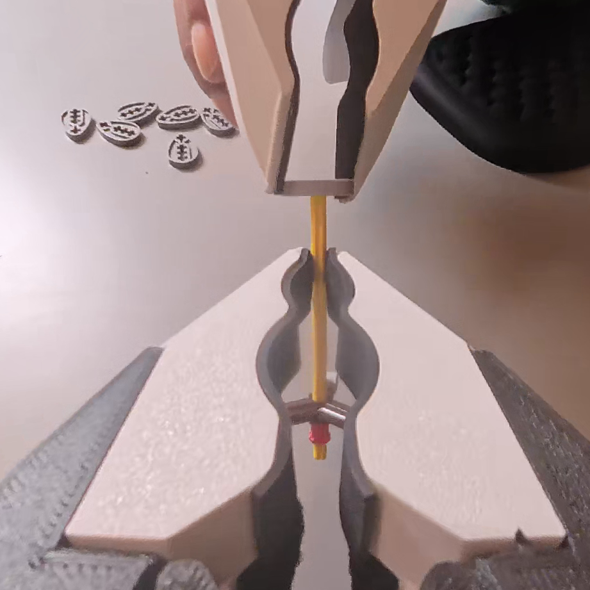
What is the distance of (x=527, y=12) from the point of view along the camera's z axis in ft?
1.122

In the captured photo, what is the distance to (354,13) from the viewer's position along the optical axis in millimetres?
140

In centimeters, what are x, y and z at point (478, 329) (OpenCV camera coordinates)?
(7.9, 1.5, 21.5)

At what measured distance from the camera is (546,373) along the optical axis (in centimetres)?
20.3

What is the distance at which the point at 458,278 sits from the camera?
9.08 inches

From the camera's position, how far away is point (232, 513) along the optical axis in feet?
0.222

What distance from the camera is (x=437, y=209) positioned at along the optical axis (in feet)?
0.840

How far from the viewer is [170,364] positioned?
9.3 centimetres

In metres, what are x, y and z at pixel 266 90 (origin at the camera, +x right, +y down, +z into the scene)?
(-0.006, -0.051, 0.130)

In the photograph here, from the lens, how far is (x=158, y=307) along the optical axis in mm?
215

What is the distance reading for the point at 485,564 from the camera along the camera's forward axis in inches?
2.40

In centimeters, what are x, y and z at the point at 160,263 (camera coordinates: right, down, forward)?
(-5.8, -1.3, 22.9)
